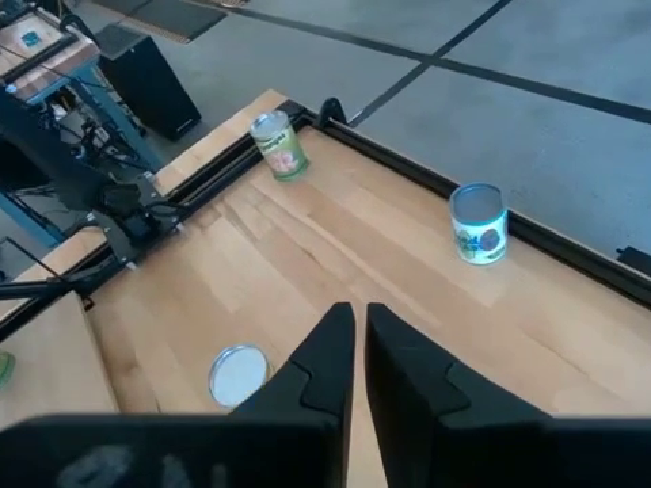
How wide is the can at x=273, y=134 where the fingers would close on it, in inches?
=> Roughly 2.4 inches.
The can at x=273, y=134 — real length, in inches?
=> 4.6 inches.
